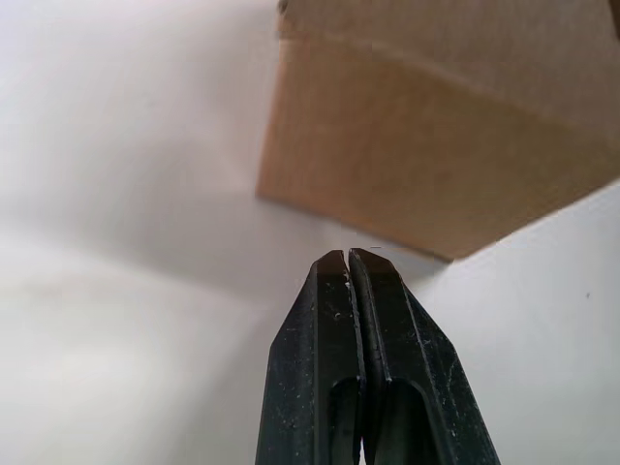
Depth to the spot at (290, 93), please.
[1] 70 mm
[2] 41 mm
1
So how far away from us is the spot at (370, 239) in this picture?
[1] 120 mm
[2] 456 mm
[3] 234 mm
[4] 887 mm
1
Guess how far the spot at (191, 436) is from the lens.
[1] 146 mm
[2] 243 mm
[3] 403 mm
[4] 88 mm
4
Tell me how far into the scene the spot at (252, 289) sits, measured from the camera.
[1] 187 mm
[2] 33 mm
[3] 104 mm
[4] 58 mm
3
Say the depth of the spot at (185, 181).
[1] 247 mm
[2] 112 mm
2
Is the gap between the camera and the spot at (225, 221) smaller than 60 mm?
[1] Yes
[2] No
2
